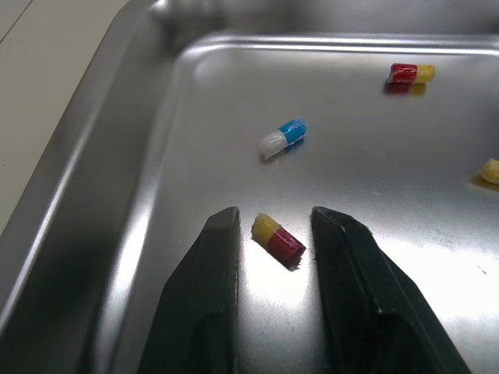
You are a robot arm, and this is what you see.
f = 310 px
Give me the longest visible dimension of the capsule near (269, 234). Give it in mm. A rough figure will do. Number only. 19
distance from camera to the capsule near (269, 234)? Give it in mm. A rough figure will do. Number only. 98
